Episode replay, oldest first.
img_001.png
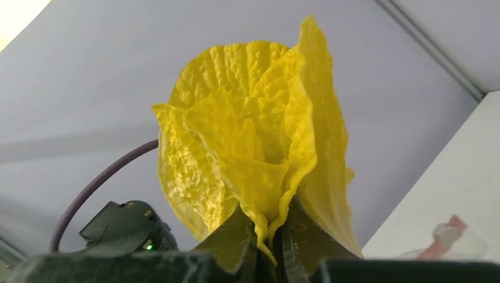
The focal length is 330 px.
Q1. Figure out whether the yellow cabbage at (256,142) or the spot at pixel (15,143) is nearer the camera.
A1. The yellow cabbage at (256,142) is nearer.

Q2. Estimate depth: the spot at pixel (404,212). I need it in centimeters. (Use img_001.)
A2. The spot at pixel (404,212) sits about 73.3 centimetres away.

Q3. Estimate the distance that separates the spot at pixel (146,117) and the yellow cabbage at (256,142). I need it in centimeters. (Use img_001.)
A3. Around 69.4 centimetres.

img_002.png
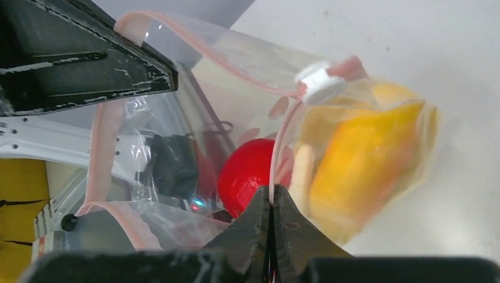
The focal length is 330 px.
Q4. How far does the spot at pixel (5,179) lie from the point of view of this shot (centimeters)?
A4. 253.1 centimetres or so.

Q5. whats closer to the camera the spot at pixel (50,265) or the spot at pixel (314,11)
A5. Pretty sure it's the spot at pixel (50,265).

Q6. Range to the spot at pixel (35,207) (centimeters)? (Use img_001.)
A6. It's 75.1 centimetres away.

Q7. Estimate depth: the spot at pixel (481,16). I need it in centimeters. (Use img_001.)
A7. Maybe 65.5 centimetres.

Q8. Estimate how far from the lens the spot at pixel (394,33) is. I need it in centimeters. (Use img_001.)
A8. 81.2 centimetres, roughly.

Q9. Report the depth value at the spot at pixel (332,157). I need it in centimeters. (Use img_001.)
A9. The depth is 11.4 centimetres.

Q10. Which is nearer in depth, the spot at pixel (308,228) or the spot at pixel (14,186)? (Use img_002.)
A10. It looks like the spot at pixel (308,228) is nearer.

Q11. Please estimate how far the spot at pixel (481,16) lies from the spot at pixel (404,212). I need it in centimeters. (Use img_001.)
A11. About 44.4 centimetres, straight-line.

